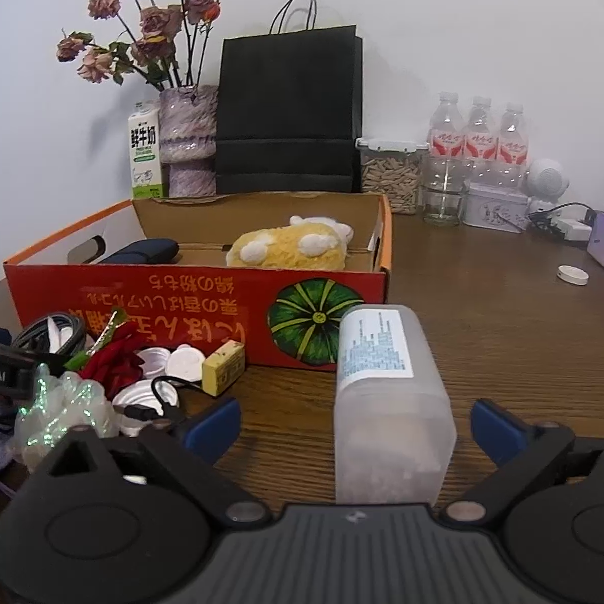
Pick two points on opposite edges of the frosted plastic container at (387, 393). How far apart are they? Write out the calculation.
True size ≈ 4.2 cm
Edge pixels: (334, 403), (451, 404)
Apparent size = √((451 - 334)² + (404 - 403)²) = 117 px
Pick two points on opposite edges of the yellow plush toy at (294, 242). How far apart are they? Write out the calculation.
True size ≈ 10.1 cm
Edge pixels: (234, 241), (348, 244)
Apparent size = √((348 - 234)² + (244 - 241)²) = 114 px
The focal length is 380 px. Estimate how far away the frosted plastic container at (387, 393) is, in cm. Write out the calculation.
Distance = focal length · true size / apparent size = 380 · 4.2 / 117 = 13.6 cm
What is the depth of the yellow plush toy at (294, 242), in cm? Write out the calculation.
Distance = focal length · true size / apparent size = 380 · 10.1 / 114 = 33.7 cm
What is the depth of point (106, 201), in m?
0.81
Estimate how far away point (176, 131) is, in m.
0.58
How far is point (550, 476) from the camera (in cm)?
7.1
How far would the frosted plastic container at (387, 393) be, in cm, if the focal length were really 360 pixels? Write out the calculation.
Distance = focal length · true size / apparent size = 360 · 4.2 / 117 = 12.9 cm
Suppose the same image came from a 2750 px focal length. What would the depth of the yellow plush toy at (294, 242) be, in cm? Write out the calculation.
Distance = focal length · true size / apparent size = 2750 · 10.1 / 114 = 243.6 cm
